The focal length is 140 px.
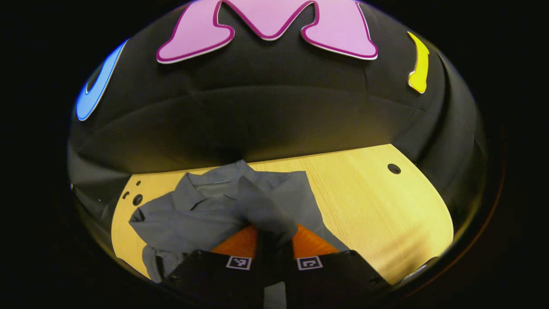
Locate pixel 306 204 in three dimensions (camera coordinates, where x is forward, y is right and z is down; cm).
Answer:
(26.3, 6.6, 11.6)

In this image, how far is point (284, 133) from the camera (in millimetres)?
285

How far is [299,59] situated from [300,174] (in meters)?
0.275

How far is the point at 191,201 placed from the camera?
0.265 metres

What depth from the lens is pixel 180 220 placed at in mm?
213

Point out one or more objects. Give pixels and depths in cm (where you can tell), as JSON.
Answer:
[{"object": "shirt", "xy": [193, 217], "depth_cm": 22.7}, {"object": "wooden counter", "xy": [381, 204], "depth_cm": 23.6}, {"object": "grey sleeve", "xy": [258, 207]}]

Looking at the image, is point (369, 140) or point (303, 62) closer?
point (303, 62)

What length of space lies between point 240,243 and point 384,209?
31.6 centimetres

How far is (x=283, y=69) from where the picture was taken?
16.6 centimetres

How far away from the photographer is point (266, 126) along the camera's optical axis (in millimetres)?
260

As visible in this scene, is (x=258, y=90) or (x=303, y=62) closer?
(x=303, y=62)

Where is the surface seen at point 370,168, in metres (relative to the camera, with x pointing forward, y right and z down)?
(0.335, 0.275, 0.045)

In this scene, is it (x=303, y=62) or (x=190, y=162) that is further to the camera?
(x=190, y=162)

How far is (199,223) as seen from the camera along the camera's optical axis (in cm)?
21.4

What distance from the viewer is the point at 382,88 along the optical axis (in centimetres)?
19.1

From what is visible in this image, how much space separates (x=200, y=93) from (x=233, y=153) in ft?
0.593

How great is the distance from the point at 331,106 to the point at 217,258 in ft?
0.930

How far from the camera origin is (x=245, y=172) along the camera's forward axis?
1.102 ft
